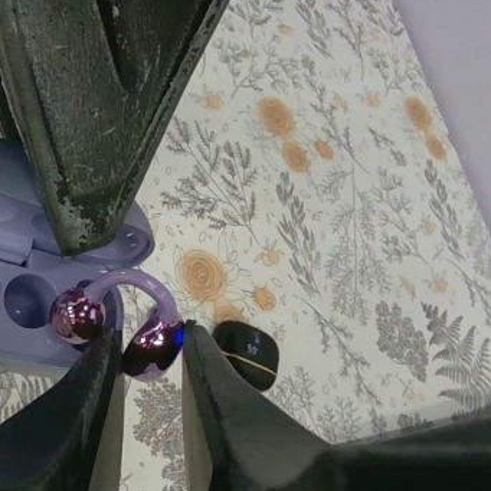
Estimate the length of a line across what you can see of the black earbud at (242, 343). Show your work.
Physical size ≈ 5.3 cm
Endpoints: (222, 323), (276, 377)
Apparent size = √((276 - 222)² + (377 - 323)²) = 76 px
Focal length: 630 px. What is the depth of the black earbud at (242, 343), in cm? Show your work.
Distance from the camera = focal length · physical size / apparent size = 630 · 5.3 / 76 = 43.9 cm
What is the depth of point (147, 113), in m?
0.131
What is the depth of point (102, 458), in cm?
8.6
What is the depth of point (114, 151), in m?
0.130
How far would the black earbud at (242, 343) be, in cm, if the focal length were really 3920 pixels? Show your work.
Distance from the camera = focal length · physical size / apparent size = 3920 · 5.3 / 76 = 273.4 cm
